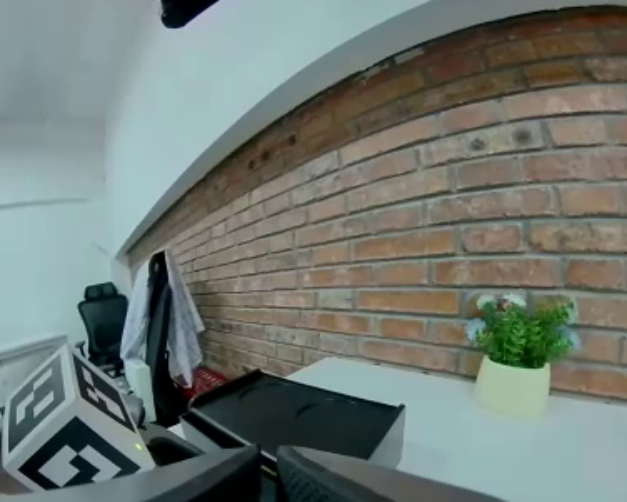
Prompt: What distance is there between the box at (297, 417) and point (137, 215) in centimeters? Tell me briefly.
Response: Estimated: 169.2 cm.

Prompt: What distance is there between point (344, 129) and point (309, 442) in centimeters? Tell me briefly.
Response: Estimated: 68.1 cm.

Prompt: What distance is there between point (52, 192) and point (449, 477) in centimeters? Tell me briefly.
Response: Estimated: 359.8 cm.

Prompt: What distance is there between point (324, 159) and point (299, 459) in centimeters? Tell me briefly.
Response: Estimated: 70.3 cm.

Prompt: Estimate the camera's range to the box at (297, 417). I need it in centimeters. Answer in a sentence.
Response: The box at (297, 417) sits about 25.0 cm away.

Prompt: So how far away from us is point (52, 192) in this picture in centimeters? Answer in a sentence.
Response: That's 195.6 cm.

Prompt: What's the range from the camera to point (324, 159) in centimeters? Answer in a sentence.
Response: It's roughly 69.7 cm from the lens.

